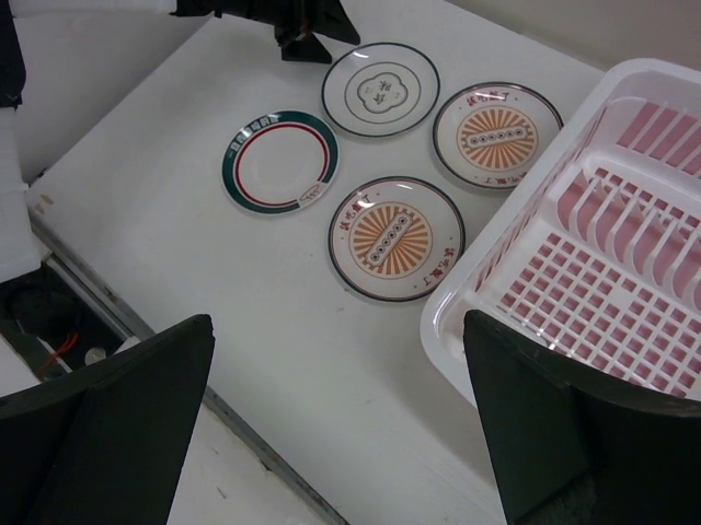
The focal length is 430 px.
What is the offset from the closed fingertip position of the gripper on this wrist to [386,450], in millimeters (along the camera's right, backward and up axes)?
(44, -349, -194)

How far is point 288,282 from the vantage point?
0.58 m

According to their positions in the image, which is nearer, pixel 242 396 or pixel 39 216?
pixel 242 396

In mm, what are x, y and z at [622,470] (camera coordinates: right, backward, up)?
(38, -61, -29)

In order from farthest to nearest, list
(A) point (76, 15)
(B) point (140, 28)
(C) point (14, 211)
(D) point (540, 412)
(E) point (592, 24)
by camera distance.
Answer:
(B) point (140, 28) → (A) point (76, 15) → (E) point (592, 24) → (C) point (14, 211) → (D) point (540, 412)

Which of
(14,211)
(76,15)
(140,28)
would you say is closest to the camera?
(14,211)

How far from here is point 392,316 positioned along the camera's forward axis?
1.801 feet

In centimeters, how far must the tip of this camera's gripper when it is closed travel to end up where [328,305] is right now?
41.9

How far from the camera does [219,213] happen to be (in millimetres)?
634

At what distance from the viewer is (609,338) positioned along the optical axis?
489 mm

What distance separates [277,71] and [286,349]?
45.8 centimetres

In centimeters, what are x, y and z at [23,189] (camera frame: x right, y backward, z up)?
(-34.6, -44.9, 8.0)

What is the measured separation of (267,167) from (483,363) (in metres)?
0.57

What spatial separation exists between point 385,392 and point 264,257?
24.3 cm

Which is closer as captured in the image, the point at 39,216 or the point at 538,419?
the point at 538,419

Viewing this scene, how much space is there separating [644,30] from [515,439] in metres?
0.67

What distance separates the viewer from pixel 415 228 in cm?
58.2

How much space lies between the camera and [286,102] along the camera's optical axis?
2.251ft

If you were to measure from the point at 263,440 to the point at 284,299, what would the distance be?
6.96 inches

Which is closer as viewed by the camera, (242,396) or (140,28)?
(242,396)

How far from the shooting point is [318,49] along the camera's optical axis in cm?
67.6

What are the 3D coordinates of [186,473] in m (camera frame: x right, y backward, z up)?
(-0.199, -0.515, -0.250)

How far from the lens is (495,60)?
2.169ft

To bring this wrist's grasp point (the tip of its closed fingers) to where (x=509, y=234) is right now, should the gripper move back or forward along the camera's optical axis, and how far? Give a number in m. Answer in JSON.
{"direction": "forward", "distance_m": 0.306}

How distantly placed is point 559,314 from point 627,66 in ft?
0.92

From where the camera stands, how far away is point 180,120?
0.70 meters

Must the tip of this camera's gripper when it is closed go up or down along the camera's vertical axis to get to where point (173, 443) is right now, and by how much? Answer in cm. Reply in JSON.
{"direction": "down", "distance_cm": 2.9}
